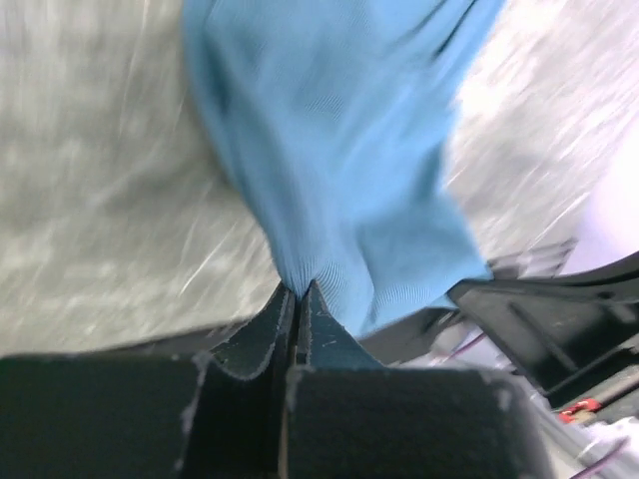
Estimate the camera's range to the spot at pixel [354, 43]. (Unit: mm) Reply in plain English. 213 mm or so.
The spot at pixel [137, 111] and the spot at pixel [436, 146]: which one is nearer to the camera? Reply in plain English. Closer: the spot at pixel [137, 111]
distance camera the spot at pixel [29, 31]
(Unit: mm) Reply in plain English. 136 mm, roughly.
whats closer to the camera the spot at pixel [422, 161] or the spot at pixel [513, 111]
Reply in plain English. The spot at pixel [422, 161] sits closer.
From the camera, how far is the spot at pixel [550, 233] in mm? Reply in plain English. Maybe 567 mm.
